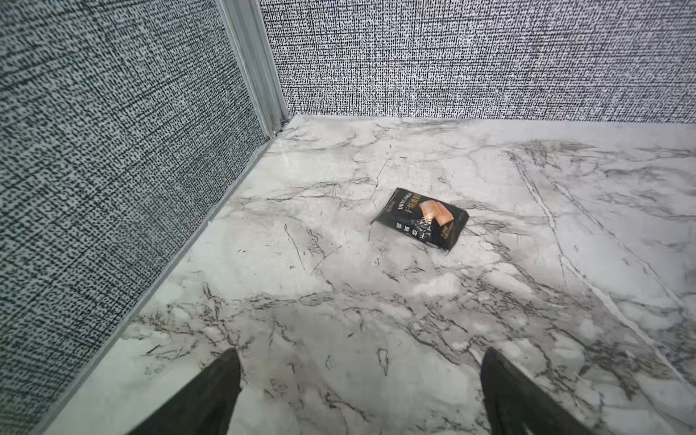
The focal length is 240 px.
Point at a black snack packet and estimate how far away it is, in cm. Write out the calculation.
Pixel: (417, 215)
Edge pixels: (388, 201), (459, 233)
Size in the image = √((459 - 388)² + (233 - 201)²) = 78 px
Actual size ≈ 7.0 cm
Depth = focal length × actual size / size in the image = 240 × 7.0 / 78 = 21.5 cm
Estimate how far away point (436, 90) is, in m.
0.386
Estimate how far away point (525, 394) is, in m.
0.069
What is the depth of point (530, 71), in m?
0.348
